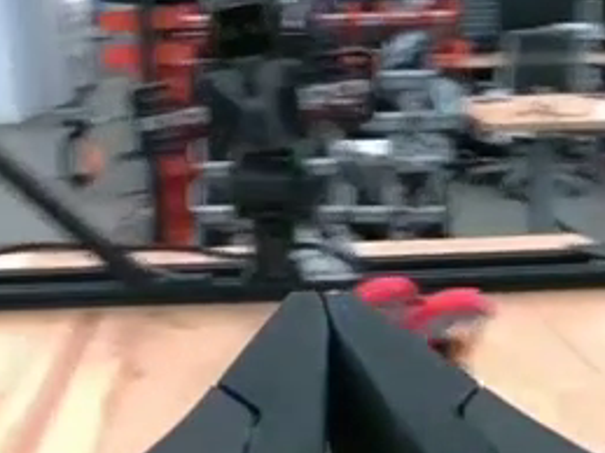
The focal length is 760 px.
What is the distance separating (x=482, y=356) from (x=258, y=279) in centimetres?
22.7

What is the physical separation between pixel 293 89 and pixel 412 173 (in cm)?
179.4

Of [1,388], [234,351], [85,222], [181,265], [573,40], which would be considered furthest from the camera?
[573,40]

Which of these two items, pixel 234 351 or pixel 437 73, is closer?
pixel 234 351

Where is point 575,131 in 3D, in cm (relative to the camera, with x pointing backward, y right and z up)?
(-227.9, 79.3, 28.0)

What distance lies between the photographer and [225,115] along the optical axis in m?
0.526

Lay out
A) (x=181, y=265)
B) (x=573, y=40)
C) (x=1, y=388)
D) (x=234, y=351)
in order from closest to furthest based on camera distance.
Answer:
1. (x=1, y=388)
2. (x=234, y=351)
3. (x=181, y=265)
4. (x=573, y=40)

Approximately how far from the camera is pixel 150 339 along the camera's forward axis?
667 millimetres

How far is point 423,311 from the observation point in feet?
1.196

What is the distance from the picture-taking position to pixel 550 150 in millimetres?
2655

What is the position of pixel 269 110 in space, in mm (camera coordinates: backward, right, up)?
(-526, -24, 81)

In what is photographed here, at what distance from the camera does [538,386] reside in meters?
0.586

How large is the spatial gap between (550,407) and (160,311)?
0.355 m

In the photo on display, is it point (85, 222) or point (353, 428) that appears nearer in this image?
point (353, 428)

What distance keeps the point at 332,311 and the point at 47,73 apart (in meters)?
5.067

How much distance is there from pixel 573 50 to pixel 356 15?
73.11 inches

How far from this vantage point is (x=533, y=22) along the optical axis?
3.943m

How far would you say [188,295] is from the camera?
0.743 metres

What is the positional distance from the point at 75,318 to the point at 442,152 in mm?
1725

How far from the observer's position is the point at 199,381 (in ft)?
1.948

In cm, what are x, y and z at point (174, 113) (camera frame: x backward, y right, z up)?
(-57.3, -9.9, 8.7)

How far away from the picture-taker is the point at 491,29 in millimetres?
3940
